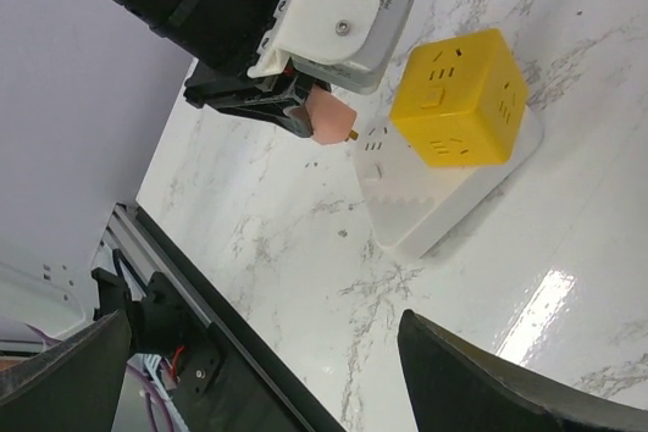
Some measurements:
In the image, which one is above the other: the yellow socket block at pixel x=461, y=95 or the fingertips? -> the yellow socket block at pixel x=461, y=95
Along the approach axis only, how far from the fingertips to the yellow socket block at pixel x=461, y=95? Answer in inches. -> 6.6 in
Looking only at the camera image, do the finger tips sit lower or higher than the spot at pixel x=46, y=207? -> lower
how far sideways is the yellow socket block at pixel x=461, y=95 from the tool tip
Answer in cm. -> 11.5 cm to the right
